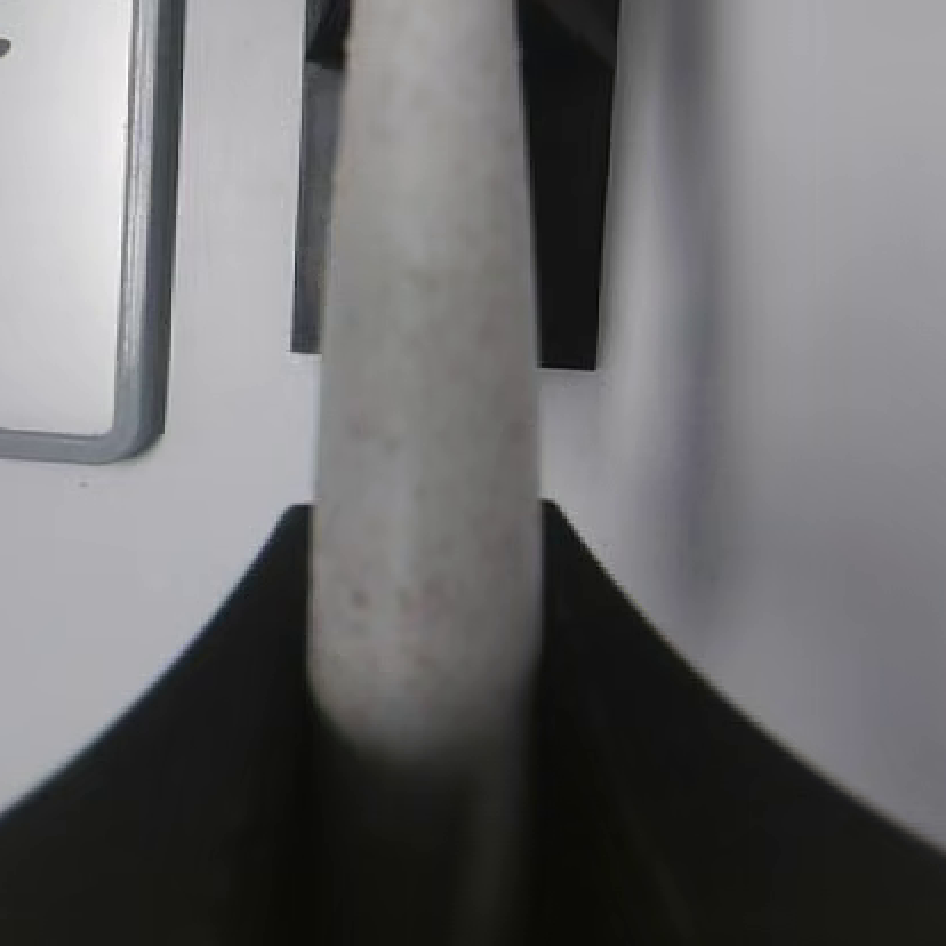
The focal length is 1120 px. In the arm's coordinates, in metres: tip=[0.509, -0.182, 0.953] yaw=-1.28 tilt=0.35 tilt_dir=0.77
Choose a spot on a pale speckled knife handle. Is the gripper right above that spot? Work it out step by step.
Pale speckled knife handle: at (423, 597)
Where the gripper would land: (425, 590)
Gap right in the image ~ 0.006 m
Gap up in the image ~ 0.013 m
Image right, in the arm's axes = (cos(yaw), sin(yaw)) = (cos(-1.28), sin(-1.28)) = (0.287, -0.958)
Image up, in the arm's axes = (-sin(yaw), cos(yaw)) = (0.958, 0.287)
Move = gap right * image right + gap up * image up = 0.006 * (0.287, -0.958) + 0.013 * (0.958, 0.287) = (0.014, -0.002) m
Target = tip + move = (0.509, -0.182) + (0.014, -0.002) = (0.523, -0.184) m
Distance to move = sqrt(0.014**2 + (-0.002)**2) = 0.014 m
Lined up (within 0.02 m)? 0.014 < 0.02, so yes
